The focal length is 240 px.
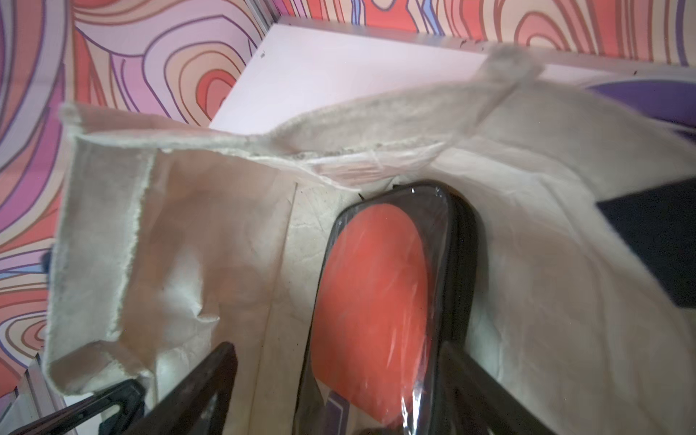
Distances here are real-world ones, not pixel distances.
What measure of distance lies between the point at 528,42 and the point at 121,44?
573mm

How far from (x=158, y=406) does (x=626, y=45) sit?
0.467 meters

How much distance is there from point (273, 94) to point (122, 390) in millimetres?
405

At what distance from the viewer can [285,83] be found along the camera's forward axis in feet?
1.386

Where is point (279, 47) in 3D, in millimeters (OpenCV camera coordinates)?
(-107, -297, 457)

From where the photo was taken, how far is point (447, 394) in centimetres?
9.2

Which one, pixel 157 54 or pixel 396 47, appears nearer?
pixel 396 47

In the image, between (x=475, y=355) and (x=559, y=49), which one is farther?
(x=559, y=49)

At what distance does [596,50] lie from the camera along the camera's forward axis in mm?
281

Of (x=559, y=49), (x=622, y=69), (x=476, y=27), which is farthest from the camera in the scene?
(x=476, y=27)

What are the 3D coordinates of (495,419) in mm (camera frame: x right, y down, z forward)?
(43, 51, 66)

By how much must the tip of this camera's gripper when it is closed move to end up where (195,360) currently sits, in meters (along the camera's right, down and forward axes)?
(-0.125, 0.068, 0.120)

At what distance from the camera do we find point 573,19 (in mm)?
270

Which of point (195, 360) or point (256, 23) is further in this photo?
point (256, 23)

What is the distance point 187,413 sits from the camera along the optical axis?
0.064m

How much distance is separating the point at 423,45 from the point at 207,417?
1.431 ft

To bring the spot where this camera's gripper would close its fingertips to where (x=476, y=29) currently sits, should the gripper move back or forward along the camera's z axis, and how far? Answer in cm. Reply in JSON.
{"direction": "forward", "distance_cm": 23.6}

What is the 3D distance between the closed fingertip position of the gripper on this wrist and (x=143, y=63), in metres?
0.520

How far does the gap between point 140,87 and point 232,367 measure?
495 millimetres

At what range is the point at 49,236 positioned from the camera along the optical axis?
1.273 ft

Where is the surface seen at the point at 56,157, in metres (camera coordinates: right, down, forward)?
(-0.415, -0.082, 0.361)

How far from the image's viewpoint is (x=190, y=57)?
446 mm

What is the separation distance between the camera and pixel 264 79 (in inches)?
17.46

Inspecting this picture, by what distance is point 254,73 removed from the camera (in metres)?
0.458

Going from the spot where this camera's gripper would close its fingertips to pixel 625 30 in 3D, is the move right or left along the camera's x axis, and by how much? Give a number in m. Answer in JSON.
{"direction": "right", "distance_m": 0.302}

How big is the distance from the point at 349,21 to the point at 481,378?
0.519 metres

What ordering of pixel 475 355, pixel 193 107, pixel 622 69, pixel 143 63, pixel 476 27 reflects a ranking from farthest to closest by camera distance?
pixel 193 107, pixel 143 63, pixel 476 27, pixel 622 69, pixel 475 355
